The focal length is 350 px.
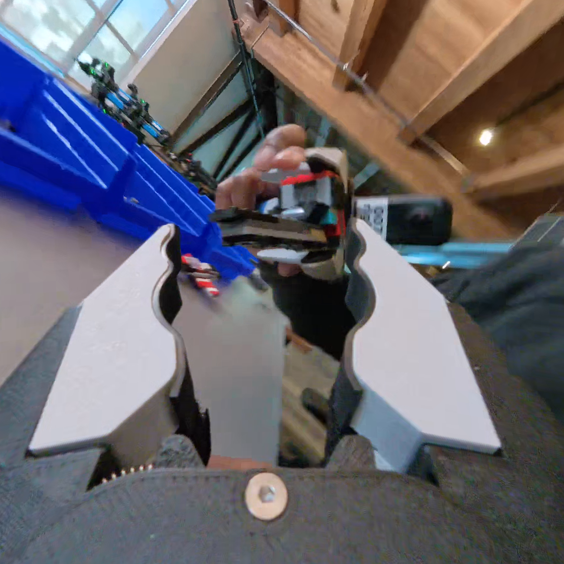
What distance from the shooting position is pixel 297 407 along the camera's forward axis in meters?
0.62

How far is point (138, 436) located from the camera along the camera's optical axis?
0.216 ft

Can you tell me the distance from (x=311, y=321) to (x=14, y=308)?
0.965ft

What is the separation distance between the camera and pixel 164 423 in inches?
2.80

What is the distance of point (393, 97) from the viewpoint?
4708mm

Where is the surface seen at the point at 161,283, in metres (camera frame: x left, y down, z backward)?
(0.034, 0.000, -0.097)

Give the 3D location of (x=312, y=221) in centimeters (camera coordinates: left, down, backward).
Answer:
(-1.6, -3.5, -19.6)

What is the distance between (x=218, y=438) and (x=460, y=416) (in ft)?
0.84

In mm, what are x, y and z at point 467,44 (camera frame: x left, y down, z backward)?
(-1707, -2209, -3205)

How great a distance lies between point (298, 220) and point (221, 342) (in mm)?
321

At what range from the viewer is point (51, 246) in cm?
32.7

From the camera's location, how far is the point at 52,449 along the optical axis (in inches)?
2.36

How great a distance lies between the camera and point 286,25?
473.9 cm

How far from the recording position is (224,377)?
1.267 feet

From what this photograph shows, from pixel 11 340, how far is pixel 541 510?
0.820 ft

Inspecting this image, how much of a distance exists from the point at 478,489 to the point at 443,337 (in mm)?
33

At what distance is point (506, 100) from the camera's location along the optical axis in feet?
11.37
